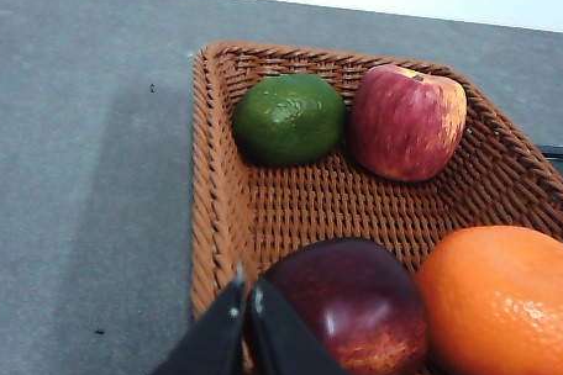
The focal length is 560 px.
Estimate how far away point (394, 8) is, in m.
0.736
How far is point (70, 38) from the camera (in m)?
0.529
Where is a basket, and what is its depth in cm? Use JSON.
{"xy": [336, 212], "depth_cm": 33.6}
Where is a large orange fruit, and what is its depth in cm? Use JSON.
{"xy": [517, 309], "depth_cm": 20.8}
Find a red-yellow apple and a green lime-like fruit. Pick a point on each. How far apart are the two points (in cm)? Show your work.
Red-yellow apple: at (408, 123), depth ≈ 33.3 cm
Green lime-like fruit: at (289, 119), depth ≈ 33.6 cm
Offset in the image plane ≈ 7.0 cm
Depth offset = 33.6 - 33.3 = 0.3 cm
Straight-line distance = sqrt(offset in the image plane^2 + depth offset^2) = sqrt(7.0^2 + 0.3^2) = 7.0 cm
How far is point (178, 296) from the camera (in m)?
0.277
